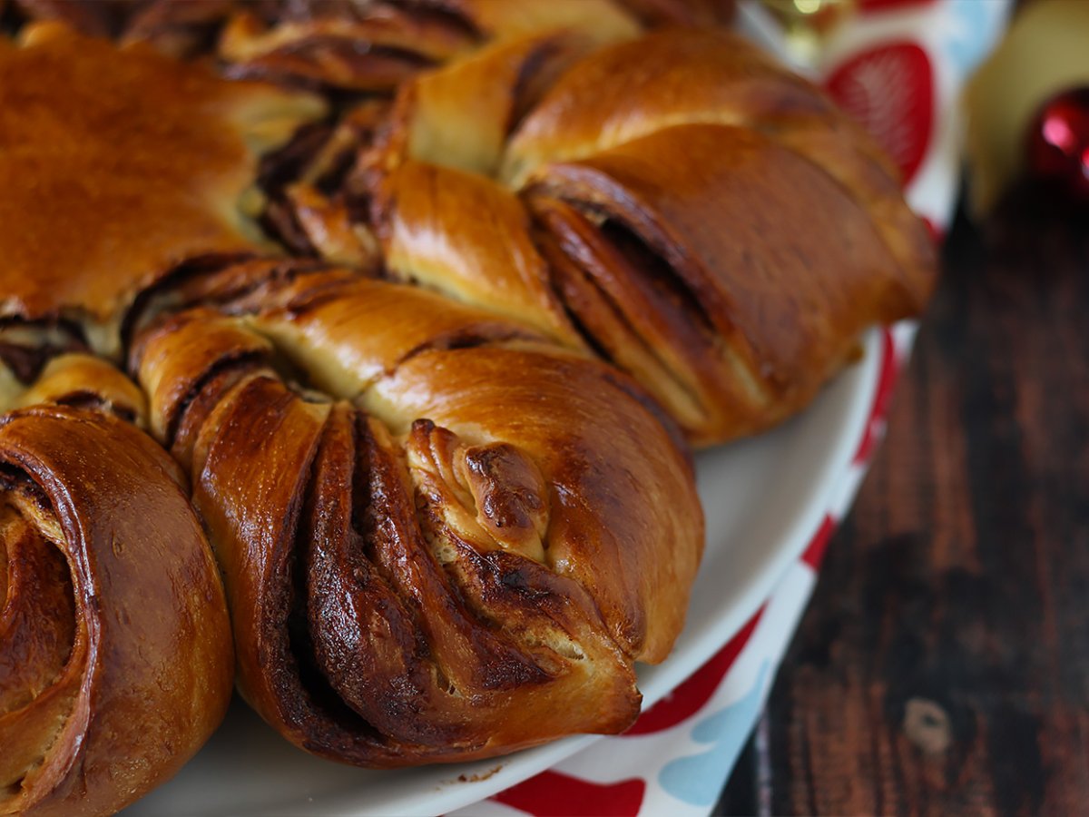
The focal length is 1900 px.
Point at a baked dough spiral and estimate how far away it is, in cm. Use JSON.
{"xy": [419, 512], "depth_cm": 27.5}
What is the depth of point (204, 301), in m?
0.310
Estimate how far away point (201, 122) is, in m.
0.332
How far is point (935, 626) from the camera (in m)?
0.346
